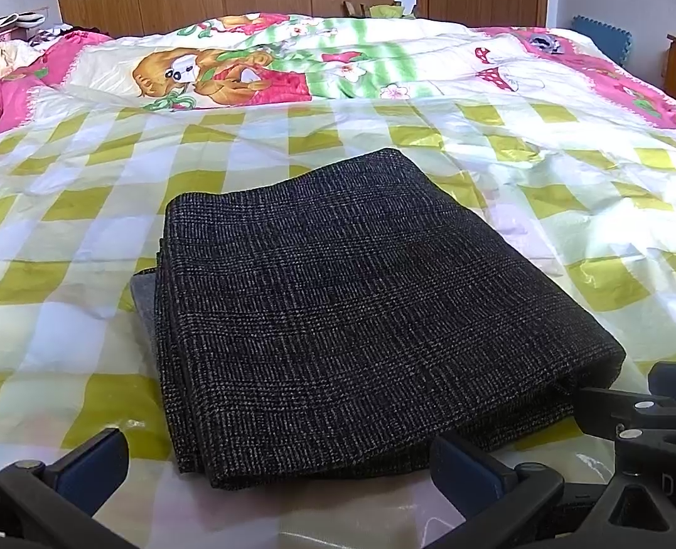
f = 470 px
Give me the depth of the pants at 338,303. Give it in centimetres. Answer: Its depth is about 23.3 cm.
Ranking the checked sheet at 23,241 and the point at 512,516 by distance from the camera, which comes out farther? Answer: The checked sheet at 23,241 is the more distant one.
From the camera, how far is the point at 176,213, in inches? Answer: I'd say 10.1 in.
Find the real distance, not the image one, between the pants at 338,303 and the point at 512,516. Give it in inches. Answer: That's roughly 6.6 in.
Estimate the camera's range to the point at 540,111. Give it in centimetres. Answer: 57.4 cm from the camera.
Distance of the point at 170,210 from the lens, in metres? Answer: 0.261 m.
